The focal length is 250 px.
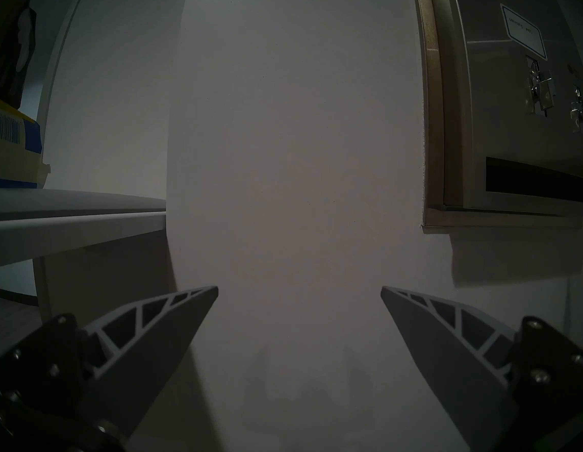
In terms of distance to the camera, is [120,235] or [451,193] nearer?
[120,235]

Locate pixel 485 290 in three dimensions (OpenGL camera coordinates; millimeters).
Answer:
(255, -86, -291)

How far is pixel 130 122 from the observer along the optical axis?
1.604 feet

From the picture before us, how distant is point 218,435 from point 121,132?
22.72 inches

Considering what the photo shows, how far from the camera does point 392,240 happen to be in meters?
0.274

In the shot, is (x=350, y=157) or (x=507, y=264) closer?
(x=350, y=157)

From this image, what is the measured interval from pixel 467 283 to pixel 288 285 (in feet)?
0.741

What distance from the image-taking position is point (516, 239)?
0.291 meters

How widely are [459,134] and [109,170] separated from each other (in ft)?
2.033

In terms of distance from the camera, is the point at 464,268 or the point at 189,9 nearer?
the point at 189,9

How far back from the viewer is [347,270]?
0.890 feet

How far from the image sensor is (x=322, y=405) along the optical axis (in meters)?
0.280

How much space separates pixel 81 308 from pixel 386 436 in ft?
1.405

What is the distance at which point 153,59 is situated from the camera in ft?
1.594

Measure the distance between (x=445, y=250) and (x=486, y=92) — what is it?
0.596 ft

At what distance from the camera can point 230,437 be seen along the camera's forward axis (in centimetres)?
27.3

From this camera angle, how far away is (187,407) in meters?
0.265

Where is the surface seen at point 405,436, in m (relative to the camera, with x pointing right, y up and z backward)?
(0.159, -0.298, -0.297)

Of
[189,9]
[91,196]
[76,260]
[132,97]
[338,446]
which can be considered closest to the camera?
[91,196]

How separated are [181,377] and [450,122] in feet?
1.370

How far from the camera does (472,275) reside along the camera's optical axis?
0.943 ft

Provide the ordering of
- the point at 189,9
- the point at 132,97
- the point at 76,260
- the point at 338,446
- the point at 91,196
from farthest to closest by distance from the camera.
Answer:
1. the point at 132,97
2. the point at 338,446
3. the point at 76,260
4. the point at 189,9
5. the point at 91,196

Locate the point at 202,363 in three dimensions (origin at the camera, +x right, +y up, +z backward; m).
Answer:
(-0.099, -0.153, -0.264)
